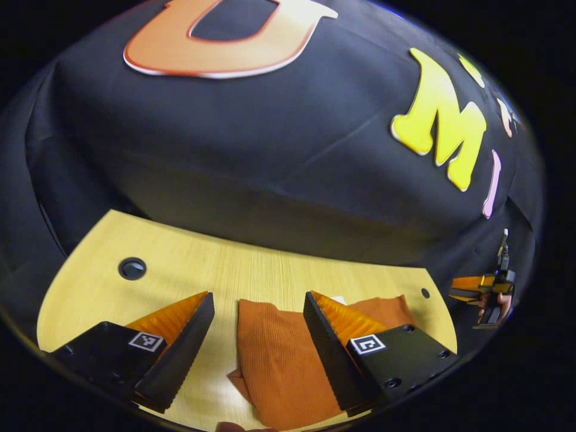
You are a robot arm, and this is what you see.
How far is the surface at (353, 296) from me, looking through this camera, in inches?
14.4 inches
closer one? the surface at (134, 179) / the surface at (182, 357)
The surface at (182, 357)
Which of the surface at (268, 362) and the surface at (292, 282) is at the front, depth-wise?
The surface at (268, 362)
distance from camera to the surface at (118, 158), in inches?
8.6 inches
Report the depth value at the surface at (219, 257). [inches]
13.2 inches
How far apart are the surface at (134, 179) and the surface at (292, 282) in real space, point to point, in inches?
14.5 inches
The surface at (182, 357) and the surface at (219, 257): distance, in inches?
11.3 inches
